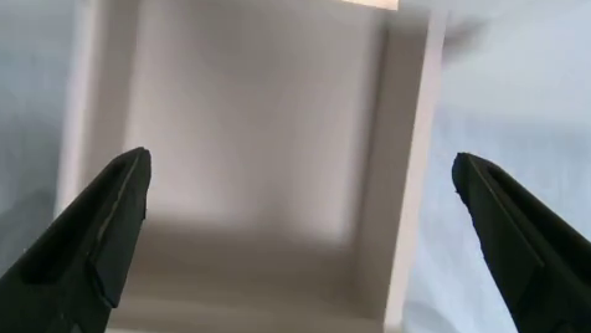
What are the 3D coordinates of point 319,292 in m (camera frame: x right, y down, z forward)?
(0.032, 0.171, 0.550)

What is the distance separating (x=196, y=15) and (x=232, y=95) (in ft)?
0.386

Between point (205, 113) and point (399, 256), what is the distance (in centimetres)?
30.3

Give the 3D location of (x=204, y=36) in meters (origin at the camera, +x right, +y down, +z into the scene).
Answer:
(-0.124, -0.175, 0.544)

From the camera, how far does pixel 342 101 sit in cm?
57.1

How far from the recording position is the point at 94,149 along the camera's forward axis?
399 millimetres

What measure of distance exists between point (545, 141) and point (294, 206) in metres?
0.759

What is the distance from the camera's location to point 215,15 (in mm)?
548

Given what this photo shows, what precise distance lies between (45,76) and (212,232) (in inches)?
25.89

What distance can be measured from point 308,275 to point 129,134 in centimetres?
30.2

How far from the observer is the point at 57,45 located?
0.666 meters

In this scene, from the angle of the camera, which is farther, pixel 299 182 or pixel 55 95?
pixel 55 95

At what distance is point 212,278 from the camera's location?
535 mm

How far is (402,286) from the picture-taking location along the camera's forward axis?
0.438 m

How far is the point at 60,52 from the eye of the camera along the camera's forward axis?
718 mm

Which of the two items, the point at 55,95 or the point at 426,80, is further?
the point at 55,95

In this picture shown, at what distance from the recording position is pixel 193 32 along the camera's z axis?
542 millimetres

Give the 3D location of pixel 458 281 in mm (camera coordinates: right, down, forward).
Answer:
(409, 290, 1034)

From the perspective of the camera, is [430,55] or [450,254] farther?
[450,254]

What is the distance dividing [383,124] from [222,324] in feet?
1.045

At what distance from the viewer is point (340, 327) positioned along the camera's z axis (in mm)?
449
